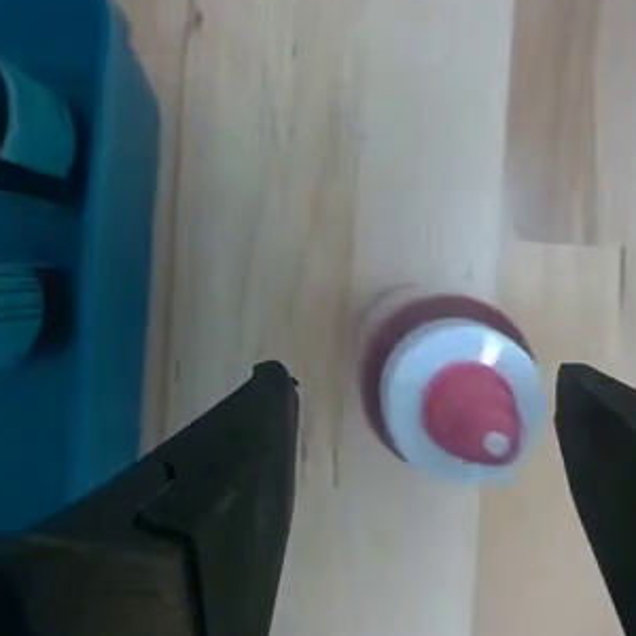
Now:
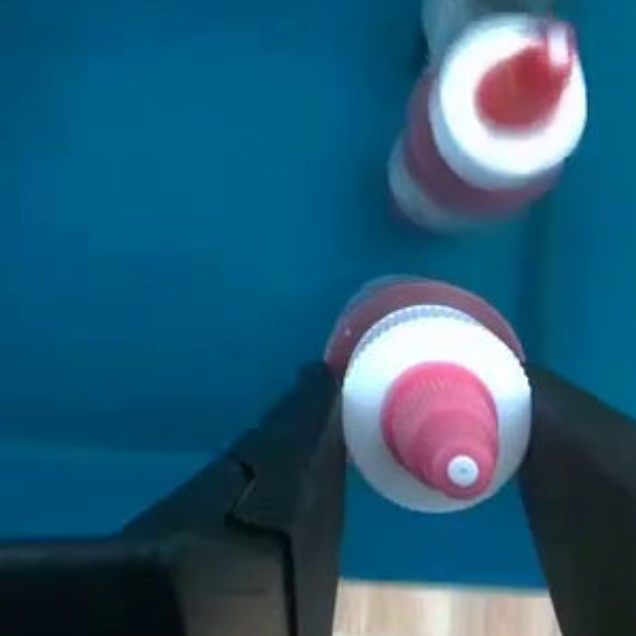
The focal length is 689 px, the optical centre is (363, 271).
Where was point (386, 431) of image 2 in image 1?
moved
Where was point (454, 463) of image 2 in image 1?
moved
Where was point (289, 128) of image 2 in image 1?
out of view
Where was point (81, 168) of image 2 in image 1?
out of view
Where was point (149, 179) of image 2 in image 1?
out of view
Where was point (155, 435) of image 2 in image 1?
out of view
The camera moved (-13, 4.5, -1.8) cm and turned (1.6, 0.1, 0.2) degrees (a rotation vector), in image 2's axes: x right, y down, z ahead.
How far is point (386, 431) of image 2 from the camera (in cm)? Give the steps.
Same point in image 1: it moved, so can't triangulate
Depth by eye ≈ 9.2 cm
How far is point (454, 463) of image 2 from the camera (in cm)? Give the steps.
Same point in image 1: it moved, so can't triangulate
Depth by eye ≈ 8.3 cm
